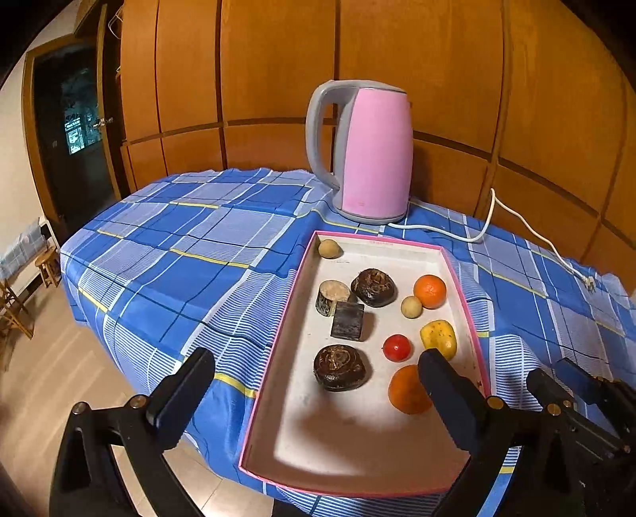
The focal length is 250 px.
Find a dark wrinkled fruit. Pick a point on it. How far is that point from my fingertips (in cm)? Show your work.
Where the fingertips would meet: at (315, 341), depth ≈ 13.1 cm
Dark wrinkled fruit: at (372, 286), depth ≈ 26.3 cm
Ahead = object depth − fingertip depth = 26.3 − 13.1 = 13.2 cm
Right of the fingertips ≈ 6.2 cm
Down from the fingertips ≈ -2.5 cm
Straight-line distance = √(ahead² + right² + down²) = √(13.2² + 6.2² + (-2.5)²) = 14.8 cm
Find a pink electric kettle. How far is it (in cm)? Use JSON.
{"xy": [369, 182], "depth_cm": 37.2}
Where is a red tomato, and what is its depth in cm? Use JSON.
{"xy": [396, 348], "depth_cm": 20.4}
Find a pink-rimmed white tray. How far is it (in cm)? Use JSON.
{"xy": [348, 444], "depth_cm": 15.7}
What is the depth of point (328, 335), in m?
0.240
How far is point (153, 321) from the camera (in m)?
0.244
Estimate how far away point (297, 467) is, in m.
0.142
